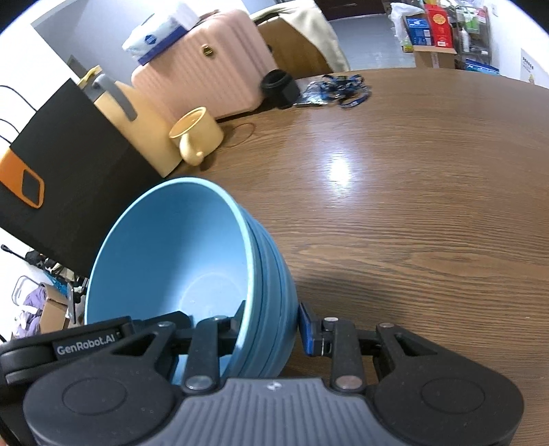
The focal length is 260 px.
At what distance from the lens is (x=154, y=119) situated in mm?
449

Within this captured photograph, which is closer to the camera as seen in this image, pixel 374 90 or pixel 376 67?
pixel 374 90

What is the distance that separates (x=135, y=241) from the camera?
0.165 metres

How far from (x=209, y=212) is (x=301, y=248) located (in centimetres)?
15.5

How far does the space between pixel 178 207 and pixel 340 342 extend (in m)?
0.133

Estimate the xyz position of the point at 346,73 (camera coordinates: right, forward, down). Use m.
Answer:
(0.153, 0.447, -0.380)

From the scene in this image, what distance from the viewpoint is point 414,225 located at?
0.247 metres

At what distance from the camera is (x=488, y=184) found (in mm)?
222

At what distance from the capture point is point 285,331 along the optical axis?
0.110 metres

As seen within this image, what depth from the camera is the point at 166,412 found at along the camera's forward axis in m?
0.042

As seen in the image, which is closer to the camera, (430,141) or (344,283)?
(344,283)

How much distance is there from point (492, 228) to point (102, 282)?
0.364m

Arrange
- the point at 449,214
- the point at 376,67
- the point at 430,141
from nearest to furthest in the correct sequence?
the point at 449,214 → the point at 430,141 → the point at 376,67

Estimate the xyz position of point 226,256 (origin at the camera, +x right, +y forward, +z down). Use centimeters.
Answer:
(-3.3, 17.1, 0.6)

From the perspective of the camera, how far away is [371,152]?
319 millimetres

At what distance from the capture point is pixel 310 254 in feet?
0.937

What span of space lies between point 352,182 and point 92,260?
429 mm
